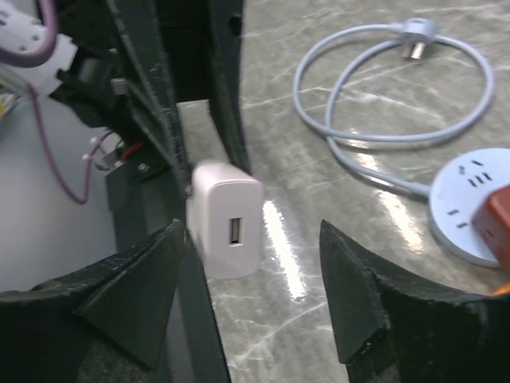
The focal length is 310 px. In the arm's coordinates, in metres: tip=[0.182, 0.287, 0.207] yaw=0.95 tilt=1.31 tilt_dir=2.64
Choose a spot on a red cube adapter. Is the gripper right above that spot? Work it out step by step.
Red cube adapter: at (491, 219)
Spot straight below the gripper: (249, 228)
Offset right in the image: about 0.128 m
Offset up in the image: about 0.025 m
Image right, in the arm's axes = (cos(yaw), sin(yaw)) = (cos(0.95), sin(0.95)) = (0.582, 0.813)
Image up, in the arm's axes = (-sin(yaw), cos(yaw)) = (-0.813, 0.582)
Move = offset right * image right + offset up * image up = 0.128 * (0.582, 0.813) + 0.025 * (-0.813, 0.582) = (0.054, 0.119) m
Target = tip + move = (0.182, 0.287) + (0.054, 0.119) = (0.236, 0.406) m
Distance to move = sqrt(0.054^2 + 0.119^2) = 0.131 m
Lined up (within 0.02 m)? 0.131 >= 0.02, so no
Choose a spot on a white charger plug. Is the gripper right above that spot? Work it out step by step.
White charger plug: at (225, 203)
Spot straight below the gripper: (249, 228)
Offset right in the image: about -0.001 m
Offset up in the image: about 0.004 m
Image right, in the arm's axes = (cos(yaw), sin(yaw)) = (cos(0.95), sin(0.95)) = (0.582, 0.813)
Image up, in the arm's axes = (-sin(yaw), cos(yaw)) = (-0.813, 0.582)
Move = offset right * image right + offset up * image up = -0.001 * (0.582, 0.813) + 0.004 * (-0.813, 0.582) = (-0.004, 0.002) m
Target = tip + move = (0.182, 0.287) + (-0.004, 0.002) = (0.178, 0.289) m
Distance to move = sqrt((-0.004)^2 + 0.002^2) = 0.004 m
Lined up (within 0.02 m)? 0.004 < 0.02, so yes
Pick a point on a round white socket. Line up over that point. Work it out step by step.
Round white socket: at (463, 185)
Spot straight below the gripper: (249, 228)
Offset right in the image: about 0.127 m
Offset up in the image: about 0.070 m
Image right, in the arm's axes = (cos(yaw), sin(yaw)) = (cos(0.95), sin(0.95)) = (0.582, 0.813)
Image up, in the arm's axes = (-sin(yaw), cos(yaw)) = (-0.813, 0.582)
Move = offset right * image right + offset up * image up = 0.127 * (0.582, 0.813) + 0.070 * (-0.813, 0.582) = (0.017, 0.144) m
Target = tip + move = (0.182, 0.287) + (0.017, 0.144) = (0.199, 0.431) m
Distance to move = sqrt(0.017^2 + 0.144^2) = 0.145 m
Lined up before moving (within 0.02 m)? 0.145 >= 0.02, so no
